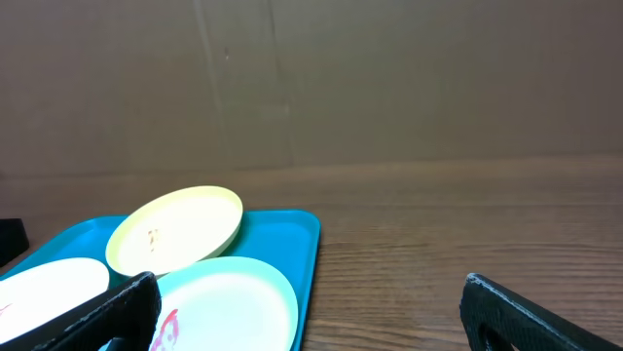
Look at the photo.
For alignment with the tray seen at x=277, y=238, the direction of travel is left.
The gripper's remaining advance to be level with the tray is 285 millimetres.
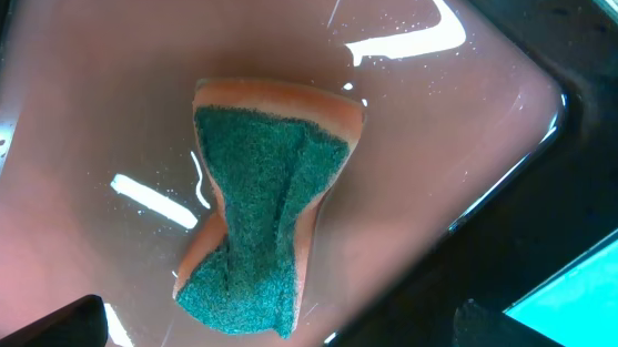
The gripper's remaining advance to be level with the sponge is 28 millimetres.
